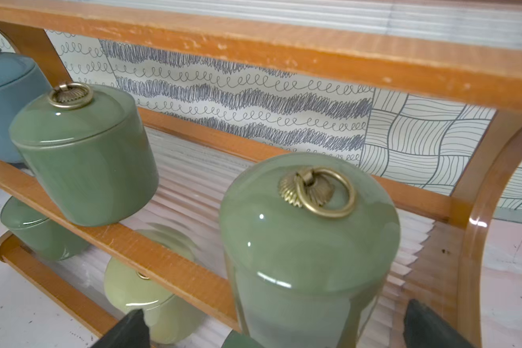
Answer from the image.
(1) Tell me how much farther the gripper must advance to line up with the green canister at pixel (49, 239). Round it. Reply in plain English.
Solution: Projected onto the approach axis, the distance from the fingertips to the green canister at pixel (49, 239) comes to 0.19 metres.
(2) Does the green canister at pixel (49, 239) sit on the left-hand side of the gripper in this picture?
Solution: Yes
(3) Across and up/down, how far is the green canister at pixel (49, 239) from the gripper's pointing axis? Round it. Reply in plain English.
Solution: To line the gripper up with the green canister at pixel (49, 239) in its own frame, it should move 0.27 metres to the left and 0.13 metres down.
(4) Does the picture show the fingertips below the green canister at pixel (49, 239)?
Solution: Yes.
